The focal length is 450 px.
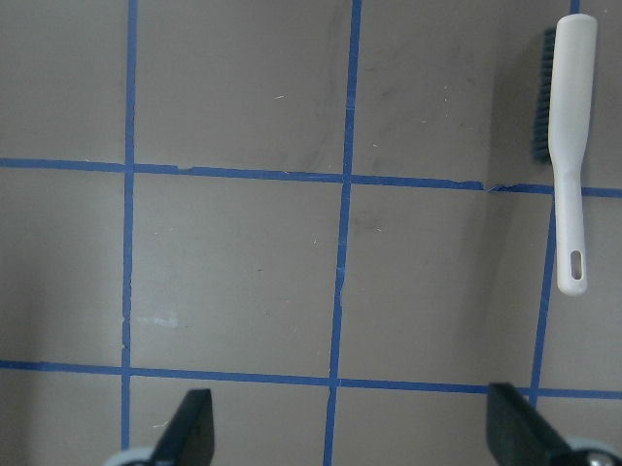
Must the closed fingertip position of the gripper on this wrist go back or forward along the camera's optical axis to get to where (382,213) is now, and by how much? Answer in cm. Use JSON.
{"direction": "forward", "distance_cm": 35.0}

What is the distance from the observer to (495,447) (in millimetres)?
139

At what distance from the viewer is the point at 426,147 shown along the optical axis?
1.646 feet

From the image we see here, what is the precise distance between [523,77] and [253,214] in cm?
33.4

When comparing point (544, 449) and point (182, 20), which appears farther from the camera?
point (182, 20)

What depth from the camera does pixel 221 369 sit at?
53.2cm

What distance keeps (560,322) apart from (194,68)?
1.659ft

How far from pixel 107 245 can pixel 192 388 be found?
19.6 centimetres

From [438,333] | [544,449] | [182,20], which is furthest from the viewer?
[438,333]

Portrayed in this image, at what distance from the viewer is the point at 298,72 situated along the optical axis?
49.3cm

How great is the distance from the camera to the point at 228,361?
53.1 centimetres

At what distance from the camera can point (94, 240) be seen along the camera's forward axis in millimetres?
515

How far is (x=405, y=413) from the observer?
537 millimetres

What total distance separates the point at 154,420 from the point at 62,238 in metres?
0.241

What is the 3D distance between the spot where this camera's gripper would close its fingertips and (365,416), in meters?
0.413

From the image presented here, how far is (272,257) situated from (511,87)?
32.5 cm

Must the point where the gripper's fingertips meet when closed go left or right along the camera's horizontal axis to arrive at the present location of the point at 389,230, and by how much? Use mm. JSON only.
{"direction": "right", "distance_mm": 75}

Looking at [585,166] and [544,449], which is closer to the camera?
[544,449]

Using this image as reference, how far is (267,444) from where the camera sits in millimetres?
543

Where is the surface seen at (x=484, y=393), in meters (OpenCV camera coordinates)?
(0.204, 0.189, 0.534)

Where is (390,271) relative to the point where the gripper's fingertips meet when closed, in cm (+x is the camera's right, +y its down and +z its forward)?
(7.7, -1.6, 35.7)

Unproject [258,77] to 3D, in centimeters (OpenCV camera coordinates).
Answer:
(-5.9, -17.3, 49.4)

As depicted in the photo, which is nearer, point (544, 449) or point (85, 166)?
point (544, 449)

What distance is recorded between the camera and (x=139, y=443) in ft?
1.782

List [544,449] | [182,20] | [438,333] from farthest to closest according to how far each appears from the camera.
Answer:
[438,333] → [182,20] → [544,449]

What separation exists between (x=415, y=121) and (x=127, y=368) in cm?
43.7

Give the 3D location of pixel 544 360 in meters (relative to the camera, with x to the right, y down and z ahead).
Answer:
(0.273, 0.148, 0.529)
